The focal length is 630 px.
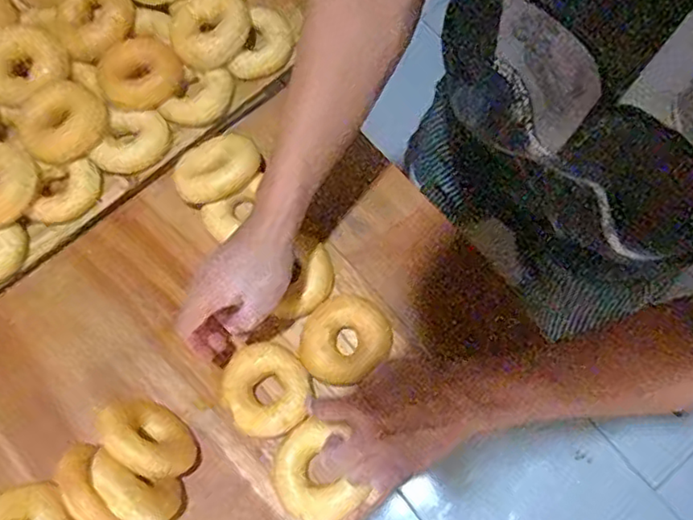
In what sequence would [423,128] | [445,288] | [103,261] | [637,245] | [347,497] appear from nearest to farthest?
1. [637,245]
2. [347,497]
3. [445,288]
4. [103,261]
5. [423,128]

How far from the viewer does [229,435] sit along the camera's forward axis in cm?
62.5

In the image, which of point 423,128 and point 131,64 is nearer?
point 131,64

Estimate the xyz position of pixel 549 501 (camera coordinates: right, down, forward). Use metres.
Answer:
(0.426, 0.506, 1.291)

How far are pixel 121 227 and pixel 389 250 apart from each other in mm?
302

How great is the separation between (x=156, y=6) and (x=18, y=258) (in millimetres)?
329

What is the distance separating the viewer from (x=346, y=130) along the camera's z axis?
0.510 m

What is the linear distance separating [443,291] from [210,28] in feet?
1.286

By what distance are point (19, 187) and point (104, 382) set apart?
22.4 centimetres

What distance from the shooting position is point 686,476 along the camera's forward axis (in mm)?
1256

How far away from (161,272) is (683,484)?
3.753 ft

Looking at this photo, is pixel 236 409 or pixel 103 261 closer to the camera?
pixel 236 409

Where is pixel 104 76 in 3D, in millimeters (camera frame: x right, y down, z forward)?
(-269, -205, 715)

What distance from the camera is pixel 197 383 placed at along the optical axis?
649mm

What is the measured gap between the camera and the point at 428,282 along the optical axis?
662 mm

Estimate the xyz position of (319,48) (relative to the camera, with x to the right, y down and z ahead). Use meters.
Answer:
(-0.020, -0.160, 0.476)

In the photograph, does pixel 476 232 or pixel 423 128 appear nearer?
pixel 476 232

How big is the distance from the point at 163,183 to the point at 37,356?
0.744 feet

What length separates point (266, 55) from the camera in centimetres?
73.7

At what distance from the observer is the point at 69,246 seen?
2.325ft

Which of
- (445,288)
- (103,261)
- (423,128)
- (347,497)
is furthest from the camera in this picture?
(423,128)

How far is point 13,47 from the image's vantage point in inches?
29.03

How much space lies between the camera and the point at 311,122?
49.6 cm
